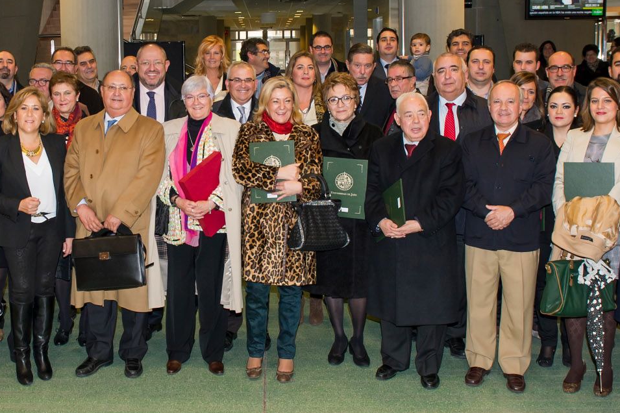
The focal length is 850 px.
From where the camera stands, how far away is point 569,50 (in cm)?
1910

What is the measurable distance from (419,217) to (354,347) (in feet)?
3.40

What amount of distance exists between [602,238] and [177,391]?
2419 mm

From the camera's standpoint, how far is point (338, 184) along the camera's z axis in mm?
4830

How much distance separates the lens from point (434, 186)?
15.8 feet

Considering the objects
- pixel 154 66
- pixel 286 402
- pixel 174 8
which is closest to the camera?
pixel 286 402

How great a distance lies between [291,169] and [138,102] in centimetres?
192

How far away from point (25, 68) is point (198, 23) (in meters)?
15.3

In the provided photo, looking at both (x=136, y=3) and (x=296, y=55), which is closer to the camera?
(x=296, y=55)

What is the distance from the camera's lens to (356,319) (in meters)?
5.39

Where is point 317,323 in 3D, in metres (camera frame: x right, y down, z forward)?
(0.04, 0.83, 6.26)

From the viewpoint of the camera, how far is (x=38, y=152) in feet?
15.8

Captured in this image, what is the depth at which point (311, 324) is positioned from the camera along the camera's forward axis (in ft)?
20.5

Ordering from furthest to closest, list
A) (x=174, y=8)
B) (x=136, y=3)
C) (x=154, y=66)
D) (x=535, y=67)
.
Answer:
(x=174, y=8) > (x=136, y=3) > (x=535, y=67) > (x=154, y=66)

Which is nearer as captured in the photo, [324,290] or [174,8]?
[324,290]

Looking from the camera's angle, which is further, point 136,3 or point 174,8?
point 174,8

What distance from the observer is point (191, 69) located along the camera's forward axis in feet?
65.1

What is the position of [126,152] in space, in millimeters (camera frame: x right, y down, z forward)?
(-1058, -310, 4817)

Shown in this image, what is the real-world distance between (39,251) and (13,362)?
0.83 m

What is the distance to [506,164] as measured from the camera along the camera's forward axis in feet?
15.8

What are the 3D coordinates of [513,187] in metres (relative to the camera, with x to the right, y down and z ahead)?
(1.09, -0.11, 4.82)

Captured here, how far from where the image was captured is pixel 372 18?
21.9 metres

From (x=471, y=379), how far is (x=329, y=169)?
4.67 feet
